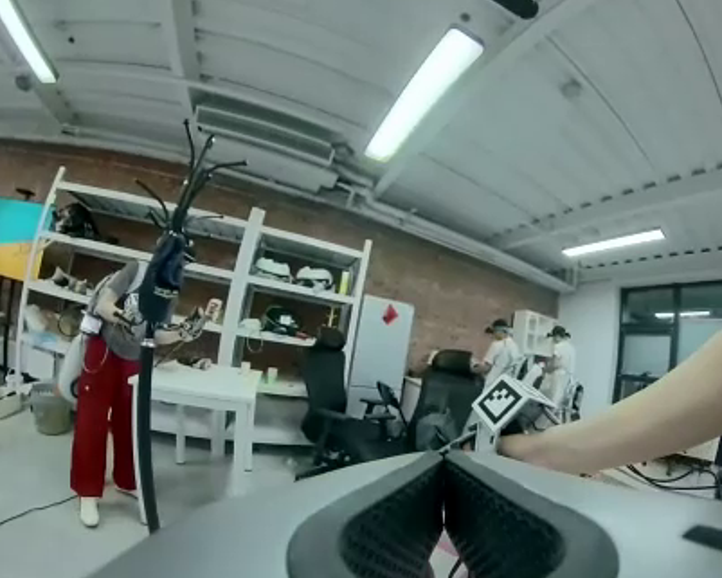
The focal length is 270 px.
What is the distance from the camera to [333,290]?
8.851 ft

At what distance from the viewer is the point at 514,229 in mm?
3324

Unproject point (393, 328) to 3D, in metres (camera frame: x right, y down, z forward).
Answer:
(0.303, 0.382, 2.599)

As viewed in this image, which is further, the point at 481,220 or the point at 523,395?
the point at 481,220

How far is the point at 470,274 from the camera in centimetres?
368.4

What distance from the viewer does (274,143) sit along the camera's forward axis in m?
2.401

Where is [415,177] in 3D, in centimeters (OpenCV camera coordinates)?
(55.2, -125.3, 290.6)

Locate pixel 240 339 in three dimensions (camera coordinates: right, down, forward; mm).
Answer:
(-1166, 460, 2622)

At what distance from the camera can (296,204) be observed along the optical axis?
10.367 ft

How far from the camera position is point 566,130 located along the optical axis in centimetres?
157.4

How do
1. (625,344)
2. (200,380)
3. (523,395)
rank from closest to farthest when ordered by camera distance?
(523,395), (200,380), (625,344)

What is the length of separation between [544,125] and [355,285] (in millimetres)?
2127

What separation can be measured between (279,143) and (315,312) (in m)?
1.676

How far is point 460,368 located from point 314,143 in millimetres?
2343

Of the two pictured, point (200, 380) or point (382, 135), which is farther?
point (382, 135)

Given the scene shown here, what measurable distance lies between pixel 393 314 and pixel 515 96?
2.106 m

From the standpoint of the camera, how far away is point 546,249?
11.598 ft

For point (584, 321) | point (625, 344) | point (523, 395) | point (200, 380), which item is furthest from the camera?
point (584, 321)

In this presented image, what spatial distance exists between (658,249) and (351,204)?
4.201 metres

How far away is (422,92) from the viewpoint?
1.395 metres

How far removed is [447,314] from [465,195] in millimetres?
1564

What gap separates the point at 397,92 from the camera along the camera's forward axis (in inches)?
73.79

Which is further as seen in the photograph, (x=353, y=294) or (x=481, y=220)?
(x=481, y=220)
